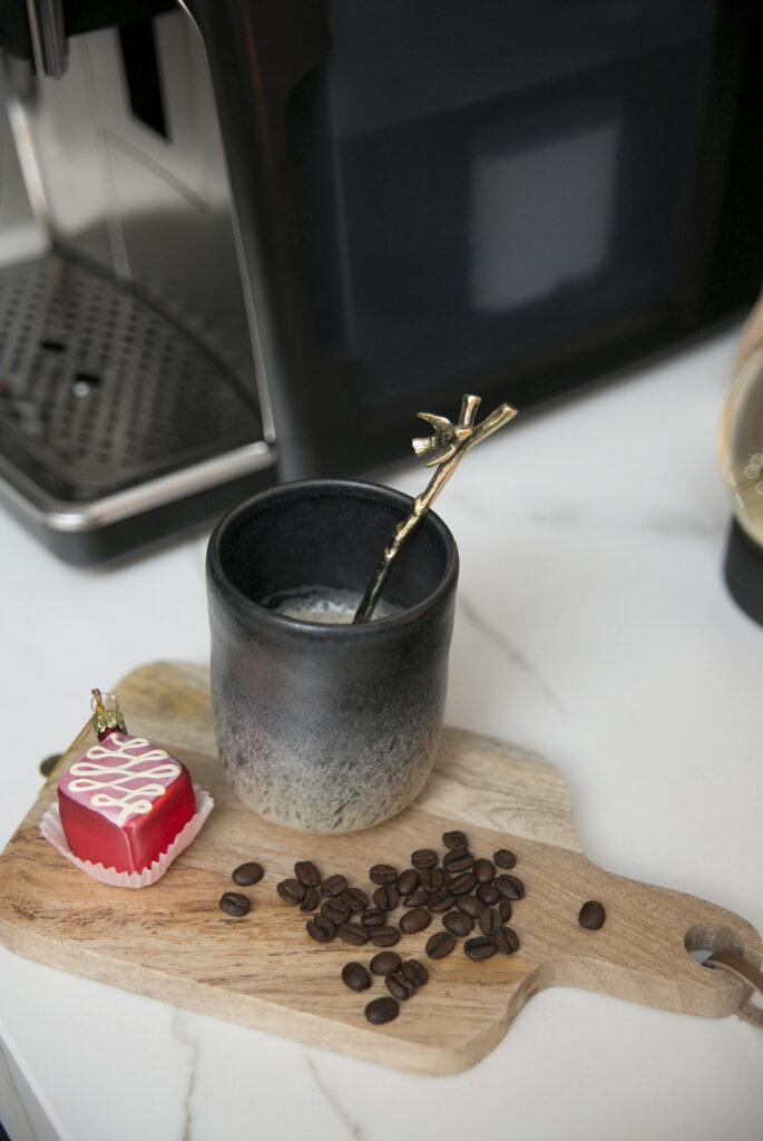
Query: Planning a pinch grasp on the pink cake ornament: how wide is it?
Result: Looks like 5.2 centimetres.
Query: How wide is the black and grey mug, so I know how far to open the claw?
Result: I'd put it at 7.3 centimetres.
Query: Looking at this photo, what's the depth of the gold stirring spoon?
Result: 58.4 centimetres from the camera.
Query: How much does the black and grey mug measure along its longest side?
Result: I'd guess 11.0 centimetres.
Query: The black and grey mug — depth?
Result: That's 55.0 centimetres.
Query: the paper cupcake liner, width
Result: That'd be about 4.5 centimetres.
